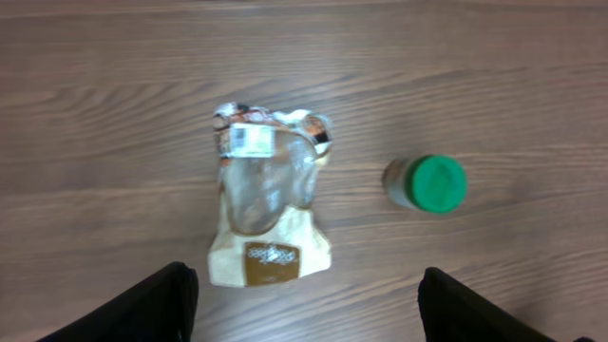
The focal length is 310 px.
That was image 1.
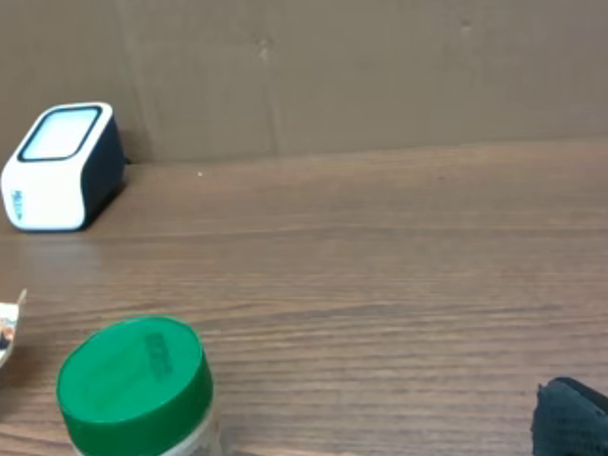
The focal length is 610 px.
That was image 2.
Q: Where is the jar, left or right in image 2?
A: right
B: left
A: B
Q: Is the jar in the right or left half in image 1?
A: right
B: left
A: A
